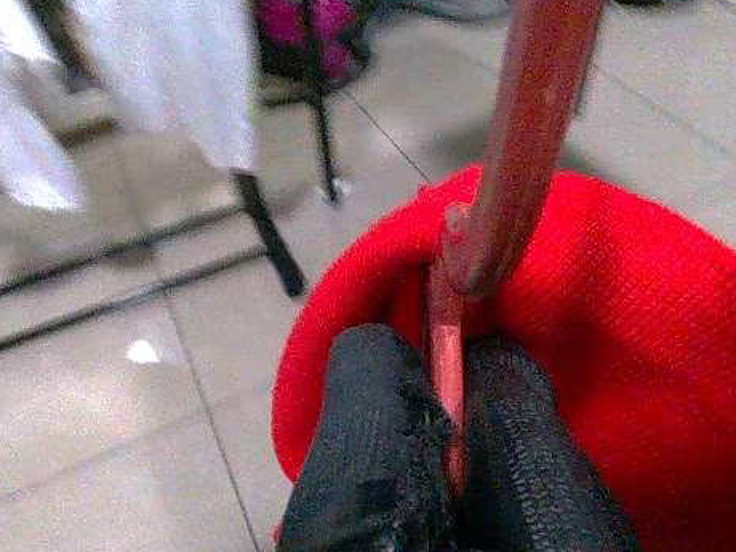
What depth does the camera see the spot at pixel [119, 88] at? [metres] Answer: 0.908
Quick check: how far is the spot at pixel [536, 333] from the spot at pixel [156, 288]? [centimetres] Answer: 104.3
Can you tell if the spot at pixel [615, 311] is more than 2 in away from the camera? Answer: yep
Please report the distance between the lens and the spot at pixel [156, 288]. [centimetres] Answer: 106.4
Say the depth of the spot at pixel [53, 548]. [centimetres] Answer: 78.9
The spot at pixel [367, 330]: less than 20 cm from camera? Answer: yep
